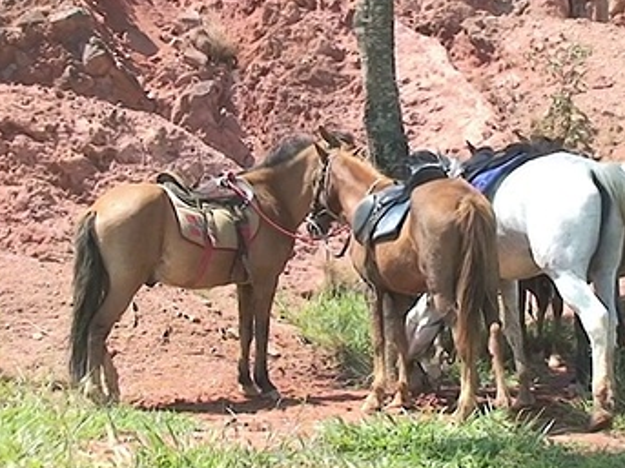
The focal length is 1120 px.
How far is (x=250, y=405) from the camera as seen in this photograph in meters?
8.30

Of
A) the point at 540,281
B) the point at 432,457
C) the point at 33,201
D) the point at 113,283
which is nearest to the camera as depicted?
the point at 432,457

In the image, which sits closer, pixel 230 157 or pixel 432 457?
pixel 432 457

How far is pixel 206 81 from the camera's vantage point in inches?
589

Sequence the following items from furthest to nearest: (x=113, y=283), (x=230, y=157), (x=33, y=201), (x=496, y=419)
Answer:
(x=230, y=157) → (x=33, y=201) → (x=113, y=283) → (x=496, y=419)

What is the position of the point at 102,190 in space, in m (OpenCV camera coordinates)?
(-2.19, -0.46, 12.03)

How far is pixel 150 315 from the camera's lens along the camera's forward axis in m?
9.93

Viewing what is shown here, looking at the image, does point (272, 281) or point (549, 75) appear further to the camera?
point (549, 75)

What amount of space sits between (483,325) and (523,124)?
8657 mm

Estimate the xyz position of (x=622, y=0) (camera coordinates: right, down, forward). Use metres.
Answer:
(5.15, -3.89, 18.29)

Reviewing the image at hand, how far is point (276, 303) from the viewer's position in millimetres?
11047

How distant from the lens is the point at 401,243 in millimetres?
7364

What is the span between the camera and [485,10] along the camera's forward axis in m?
17.6

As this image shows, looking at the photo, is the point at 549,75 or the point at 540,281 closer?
the point at 540,281

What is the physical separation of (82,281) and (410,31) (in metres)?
10.0

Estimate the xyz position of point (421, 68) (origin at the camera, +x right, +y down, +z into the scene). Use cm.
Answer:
(156, -237, 1590)

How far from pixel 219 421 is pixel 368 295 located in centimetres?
210

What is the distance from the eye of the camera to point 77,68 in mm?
13702

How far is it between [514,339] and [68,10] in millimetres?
8313

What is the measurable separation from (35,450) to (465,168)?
163 inches

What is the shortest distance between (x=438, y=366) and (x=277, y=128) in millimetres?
7012

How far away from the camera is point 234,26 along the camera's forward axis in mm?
16380

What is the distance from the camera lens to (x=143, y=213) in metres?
7.94
